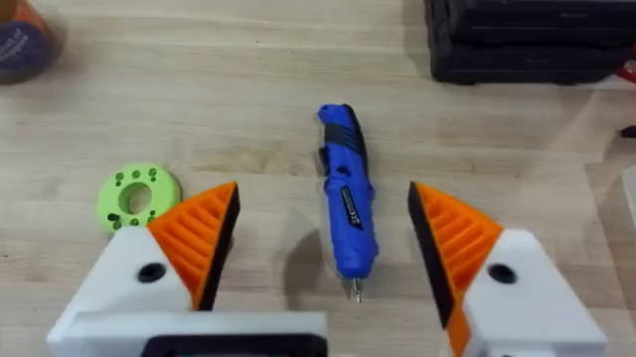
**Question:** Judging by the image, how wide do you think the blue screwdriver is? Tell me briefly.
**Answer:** About 5 cm across.

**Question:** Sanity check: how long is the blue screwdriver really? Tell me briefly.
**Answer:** 21 cm or so.

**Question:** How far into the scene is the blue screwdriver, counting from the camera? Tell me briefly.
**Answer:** It's 38 cm away.

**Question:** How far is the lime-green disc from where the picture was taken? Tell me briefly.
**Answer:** Approximately 43 cm.

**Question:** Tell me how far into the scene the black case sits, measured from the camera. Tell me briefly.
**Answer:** Estimated at 41 cm.

